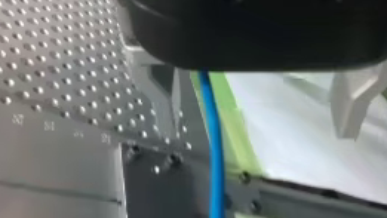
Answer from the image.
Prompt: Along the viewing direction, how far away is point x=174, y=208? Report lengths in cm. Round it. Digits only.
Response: 31

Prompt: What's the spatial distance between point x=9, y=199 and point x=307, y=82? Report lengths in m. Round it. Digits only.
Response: 0.46

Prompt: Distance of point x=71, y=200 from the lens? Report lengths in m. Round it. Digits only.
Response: 0.28

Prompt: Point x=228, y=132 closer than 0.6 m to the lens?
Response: yep

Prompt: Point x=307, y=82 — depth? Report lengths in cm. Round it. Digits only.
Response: 62

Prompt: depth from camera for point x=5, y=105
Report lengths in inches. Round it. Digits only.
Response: 12

